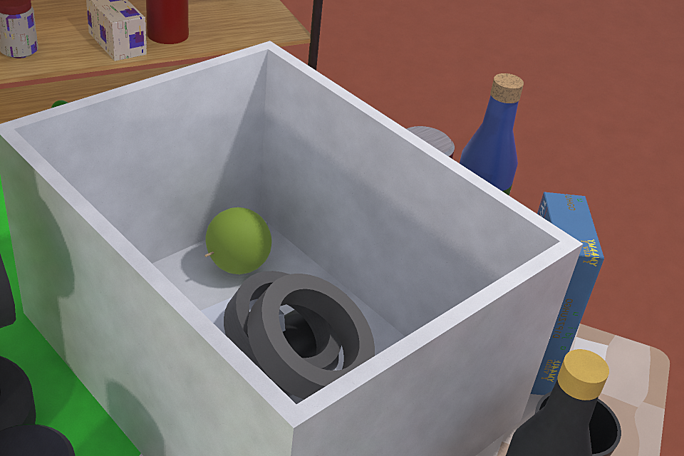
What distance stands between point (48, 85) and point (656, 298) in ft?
4.869

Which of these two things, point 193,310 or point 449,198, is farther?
point 449,198

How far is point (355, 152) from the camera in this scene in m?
0.864

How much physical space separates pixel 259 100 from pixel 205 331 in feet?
1.324

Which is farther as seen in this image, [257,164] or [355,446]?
[257,164]

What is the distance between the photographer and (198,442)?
66.4cm

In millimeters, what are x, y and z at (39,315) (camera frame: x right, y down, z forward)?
(-290, 84, 853)

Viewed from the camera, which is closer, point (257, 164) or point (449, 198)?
point (449, 198)

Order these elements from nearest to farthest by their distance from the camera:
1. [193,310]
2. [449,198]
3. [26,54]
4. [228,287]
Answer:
1. [193,310]
2. [449,198]
3. [228,287]
4. [26,54]

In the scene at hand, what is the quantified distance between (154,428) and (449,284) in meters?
0.296

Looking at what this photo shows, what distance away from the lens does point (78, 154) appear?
0.815m

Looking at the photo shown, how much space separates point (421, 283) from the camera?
0.862 metres

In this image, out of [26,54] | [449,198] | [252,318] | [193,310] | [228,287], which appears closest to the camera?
[193,310]

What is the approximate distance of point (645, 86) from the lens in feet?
9.830

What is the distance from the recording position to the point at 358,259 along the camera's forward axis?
92.6cm

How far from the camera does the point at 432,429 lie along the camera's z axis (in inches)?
27.58

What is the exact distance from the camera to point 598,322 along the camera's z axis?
206.2 centimetres

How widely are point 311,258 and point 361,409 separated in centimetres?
41.5

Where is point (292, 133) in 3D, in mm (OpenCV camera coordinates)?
(-52, -99, 932)

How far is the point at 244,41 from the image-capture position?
1733mm

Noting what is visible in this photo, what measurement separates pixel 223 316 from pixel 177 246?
0.235 meters

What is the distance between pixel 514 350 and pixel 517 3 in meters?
2.903

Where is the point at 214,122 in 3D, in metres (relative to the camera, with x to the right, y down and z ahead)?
(-0.131, -0.108, 0.912)
